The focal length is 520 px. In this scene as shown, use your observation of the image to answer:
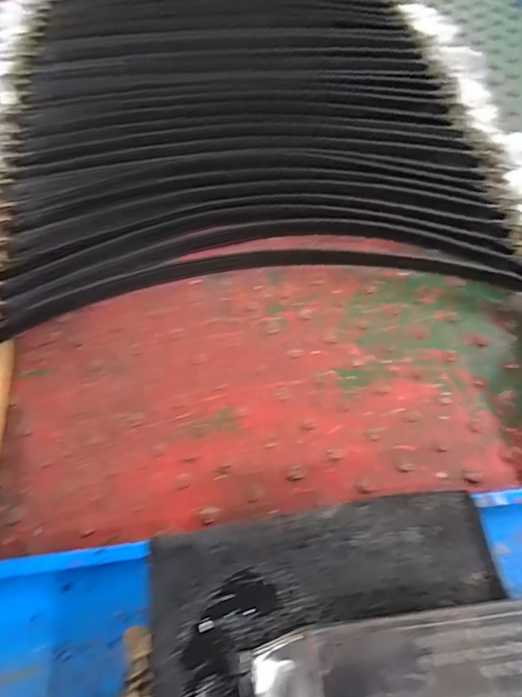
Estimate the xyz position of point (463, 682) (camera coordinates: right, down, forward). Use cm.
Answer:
(7.4, 12.3, 17.7)

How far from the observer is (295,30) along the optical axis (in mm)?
706

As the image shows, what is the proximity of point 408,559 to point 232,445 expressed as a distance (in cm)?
15.9

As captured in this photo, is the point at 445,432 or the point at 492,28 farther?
the point at 492,28

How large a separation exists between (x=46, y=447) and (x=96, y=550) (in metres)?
0.100

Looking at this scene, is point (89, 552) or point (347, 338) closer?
point (89, 552)

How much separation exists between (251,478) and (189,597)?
0.420 feet

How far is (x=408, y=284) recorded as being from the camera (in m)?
0.442

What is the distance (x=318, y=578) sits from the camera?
217 millimetres

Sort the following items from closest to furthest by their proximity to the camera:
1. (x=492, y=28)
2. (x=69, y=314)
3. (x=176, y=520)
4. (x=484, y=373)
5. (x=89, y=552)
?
(x=89, y=552) → (x=176, y=520) → (x=484, y=373) → (x=69, y=314) → (x=492, y=28)

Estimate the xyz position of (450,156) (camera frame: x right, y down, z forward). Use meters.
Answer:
(0.190, -0.190, 0.531)

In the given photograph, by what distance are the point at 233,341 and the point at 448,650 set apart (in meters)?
0.267

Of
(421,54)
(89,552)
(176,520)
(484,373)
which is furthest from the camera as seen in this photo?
(421,54)

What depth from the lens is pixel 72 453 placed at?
35.5cm

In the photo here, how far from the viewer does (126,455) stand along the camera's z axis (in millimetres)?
353

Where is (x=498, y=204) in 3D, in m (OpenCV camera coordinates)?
(0.215, -0.130, 0.472)

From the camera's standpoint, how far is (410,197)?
1.628 feet

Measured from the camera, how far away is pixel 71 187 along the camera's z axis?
0.504 metres

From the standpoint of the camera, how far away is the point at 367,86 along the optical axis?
2.061 feet

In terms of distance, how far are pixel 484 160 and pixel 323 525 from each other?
0.435m

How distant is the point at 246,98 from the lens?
0.633m

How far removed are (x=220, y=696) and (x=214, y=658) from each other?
14 millimetres

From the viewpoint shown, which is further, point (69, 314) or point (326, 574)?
point (69, 314)
